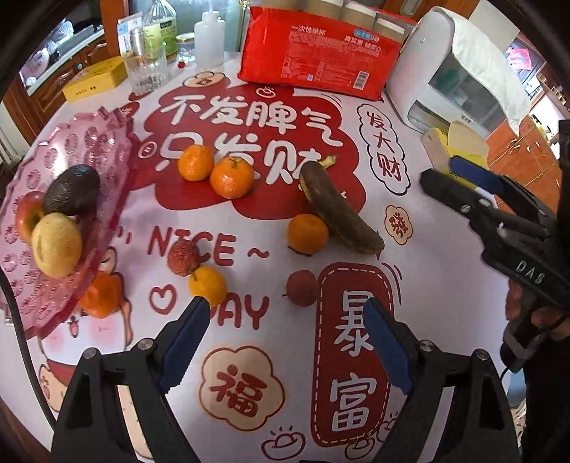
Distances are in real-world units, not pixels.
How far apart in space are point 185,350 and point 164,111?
13.40 inches

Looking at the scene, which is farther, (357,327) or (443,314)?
(443,314)

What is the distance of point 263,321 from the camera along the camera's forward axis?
0.632ft

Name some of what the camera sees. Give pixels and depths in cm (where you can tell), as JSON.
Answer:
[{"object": "brown banana", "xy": [338, 210], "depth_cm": 20.6}, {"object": "white appliance", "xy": [455, 71]}, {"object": "avocado", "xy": [71, 188]}, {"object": "pink scalloped tray", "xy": [114, 150], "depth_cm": 17.8}, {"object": "glass", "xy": [146, 71]}, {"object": "small orange fruit", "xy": [207, 286], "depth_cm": 16.8}]

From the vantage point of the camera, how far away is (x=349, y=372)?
18.8 centimetres

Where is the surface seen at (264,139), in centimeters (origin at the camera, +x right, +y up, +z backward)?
(-2.6, 13.6, -26.8)

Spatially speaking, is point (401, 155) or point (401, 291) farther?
point (401, 155)

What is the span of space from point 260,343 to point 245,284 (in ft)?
0.189

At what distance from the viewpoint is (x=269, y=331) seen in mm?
191

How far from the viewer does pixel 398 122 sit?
0.358 metres

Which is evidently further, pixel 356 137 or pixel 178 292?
pixel 356 137

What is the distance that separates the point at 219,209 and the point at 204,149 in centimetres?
6.8

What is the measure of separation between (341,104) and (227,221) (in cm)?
30.6

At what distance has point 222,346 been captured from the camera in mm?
178

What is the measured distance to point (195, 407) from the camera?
0.150 m

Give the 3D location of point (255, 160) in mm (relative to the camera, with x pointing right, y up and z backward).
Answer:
(-34, 98, -252)

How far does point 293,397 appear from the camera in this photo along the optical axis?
6.74 inches

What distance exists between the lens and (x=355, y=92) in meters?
0.341
